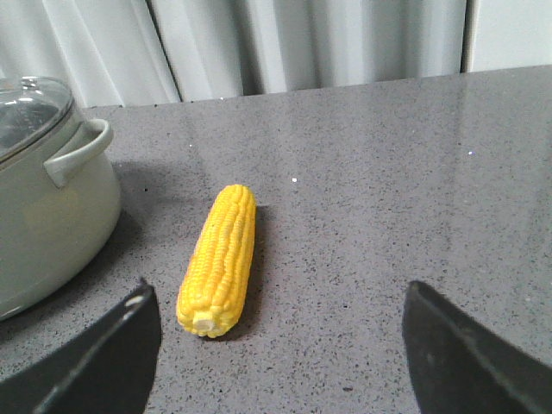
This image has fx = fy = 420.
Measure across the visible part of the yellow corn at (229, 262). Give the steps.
True size ~ 4.6 cm
Edge pixels: (194, 251), (249, 269)
Apparent size = sqrt((249 - 194)**2 + (269 - 251)**2) = 58 px
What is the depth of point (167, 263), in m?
0.399
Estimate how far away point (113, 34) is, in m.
0.660
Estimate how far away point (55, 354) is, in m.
0.081
